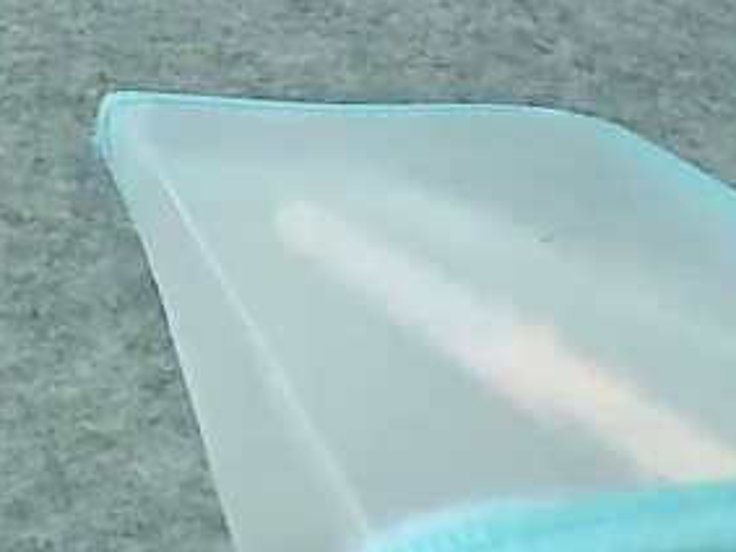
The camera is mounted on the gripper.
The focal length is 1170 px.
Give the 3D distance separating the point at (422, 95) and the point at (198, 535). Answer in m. ~0.153 m
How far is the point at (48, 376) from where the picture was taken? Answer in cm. ~25.6 cm
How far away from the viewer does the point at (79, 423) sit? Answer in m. ~0.248 m
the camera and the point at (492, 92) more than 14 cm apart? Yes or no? yes
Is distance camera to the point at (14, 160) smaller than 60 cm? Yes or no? yes
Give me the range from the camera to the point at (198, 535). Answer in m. ~0.231 m
